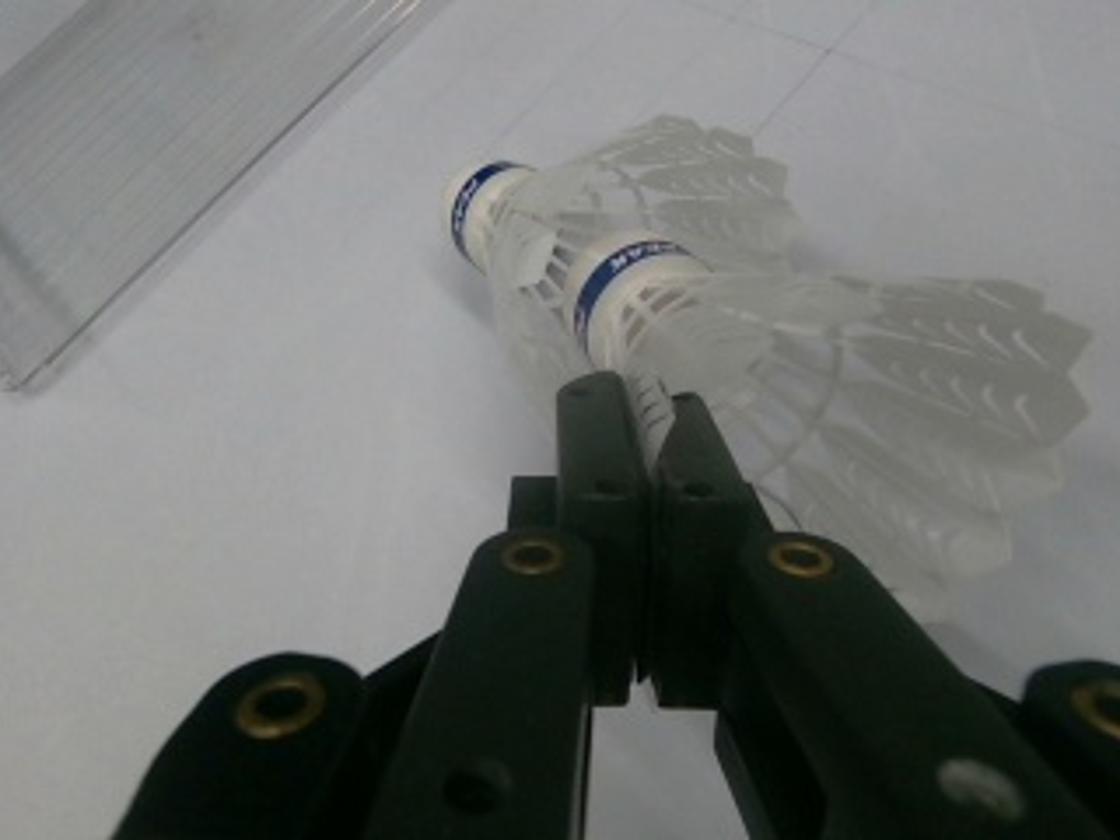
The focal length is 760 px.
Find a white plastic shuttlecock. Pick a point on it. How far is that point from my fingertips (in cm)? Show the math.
Where the fingertips would meet: pixel (622, 464), depth ≈ 11.2 cm
White plastic shuttlecock: pixel (701, 309), depth ≈ 11.6 cm
Forward = object depth - fingertip depth = 11.6 - 11.2 = 0.4 cm
Right of the fingertips ≈ 1.3 cm
Down from the fingertips ≈ -2.3 cm
Distance = √(forward² + right² + down²) = √(0.4² + 1.3² + (-2.3)²) = 2.7 cm
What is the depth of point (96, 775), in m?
0.16
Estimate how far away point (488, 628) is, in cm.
6.3
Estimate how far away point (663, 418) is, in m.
0.10
